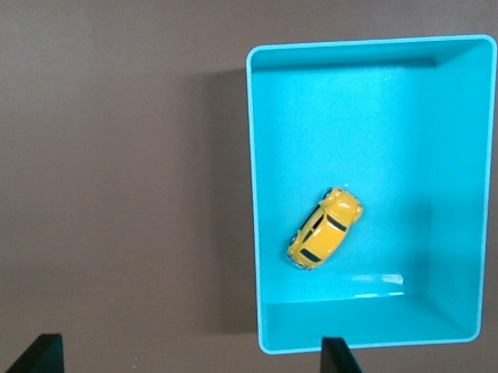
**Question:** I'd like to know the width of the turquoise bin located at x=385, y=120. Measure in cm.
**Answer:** Roughly 25.6 cm.

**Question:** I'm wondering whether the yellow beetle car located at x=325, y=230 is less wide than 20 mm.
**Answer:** No.

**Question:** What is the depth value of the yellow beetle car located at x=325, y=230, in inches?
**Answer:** Roughly 20.4 in.

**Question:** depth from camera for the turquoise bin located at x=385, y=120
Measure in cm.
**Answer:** Roughly 53.1 cm.

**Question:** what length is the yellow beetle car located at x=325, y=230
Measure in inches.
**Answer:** Roughly 4.3 in.

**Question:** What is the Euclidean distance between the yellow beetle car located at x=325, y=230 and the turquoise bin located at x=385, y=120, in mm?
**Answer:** Roughly 153 mm.

